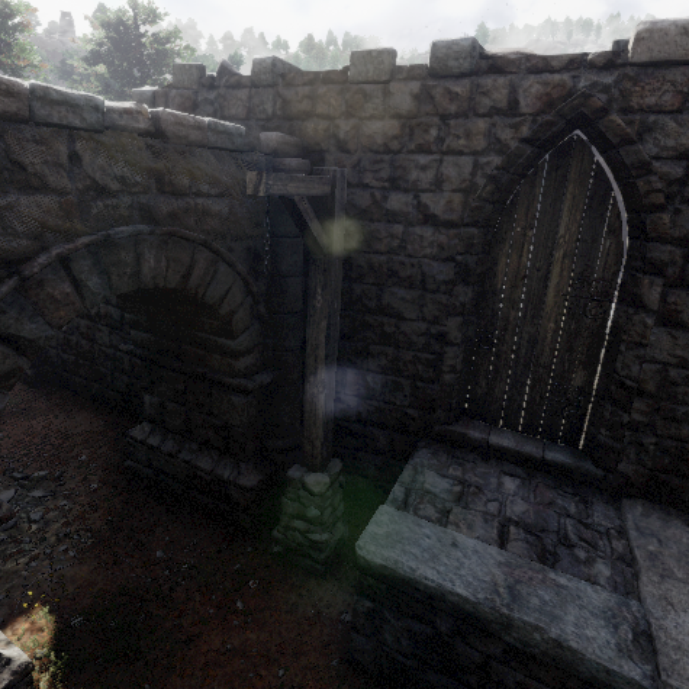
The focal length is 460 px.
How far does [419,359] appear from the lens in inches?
245

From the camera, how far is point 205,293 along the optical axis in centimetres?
499

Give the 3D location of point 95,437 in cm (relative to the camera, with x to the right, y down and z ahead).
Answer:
(-436, 158, 826)

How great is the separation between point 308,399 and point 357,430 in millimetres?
1576

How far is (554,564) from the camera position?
455 cm

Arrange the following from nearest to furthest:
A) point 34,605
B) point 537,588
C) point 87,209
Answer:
1. point 87,209
2. point 537,588
3. point 34,605

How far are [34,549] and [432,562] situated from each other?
4.84 metres

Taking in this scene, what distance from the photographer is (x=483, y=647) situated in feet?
13.9

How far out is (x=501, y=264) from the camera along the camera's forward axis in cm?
569

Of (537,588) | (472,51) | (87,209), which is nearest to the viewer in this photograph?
(87,209)

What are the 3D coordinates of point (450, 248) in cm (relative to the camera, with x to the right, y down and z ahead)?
(129, -118, 557)

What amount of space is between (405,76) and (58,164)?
3.79 meters

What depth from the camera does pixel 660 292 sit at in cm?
475

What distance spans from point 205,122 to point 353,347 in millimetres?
3437

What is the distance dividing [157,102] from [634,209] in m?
6.67

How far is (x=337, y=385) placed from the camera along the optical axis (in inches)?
268

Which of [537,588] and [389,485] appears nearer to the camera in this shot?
[537,588]

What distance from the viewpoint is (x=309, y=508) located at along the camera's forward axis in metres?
5.85

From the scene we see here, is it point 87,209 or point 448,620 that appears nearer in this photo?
point 87,209

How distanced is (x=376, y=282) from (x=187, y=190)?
8.77 feet

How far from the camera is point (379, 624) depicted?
15.4 feet

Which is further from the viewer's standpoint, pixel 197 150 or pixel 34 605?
pixel 34 605

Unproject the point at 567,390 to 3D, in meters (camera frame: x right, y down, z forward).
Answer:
(2.74, 0.54, 5.80)
